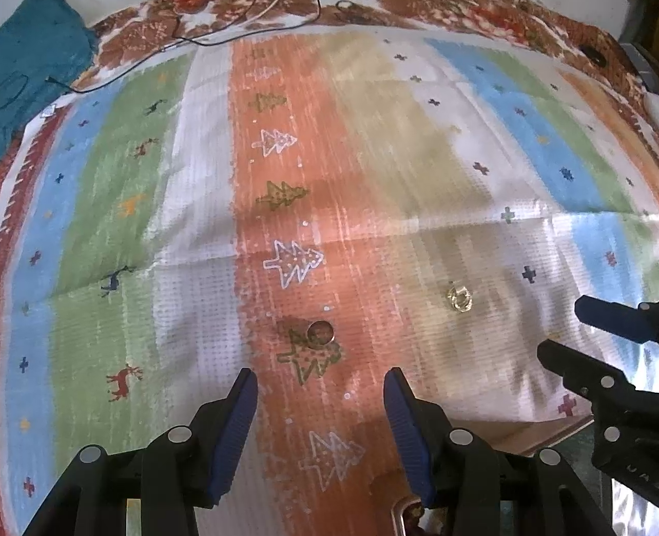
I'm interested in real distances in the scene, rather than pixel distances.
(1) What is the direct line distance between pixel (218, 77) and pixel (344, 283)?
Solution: It comes to 12.8 inches.
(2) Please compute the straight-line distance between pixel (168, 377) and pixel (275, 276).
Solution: Around 4.1 inches, point to point.
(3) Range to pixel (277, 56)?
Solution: I'd say 14.3 inches.
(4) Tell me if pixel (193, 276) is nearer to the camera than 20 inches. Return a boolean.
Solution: true
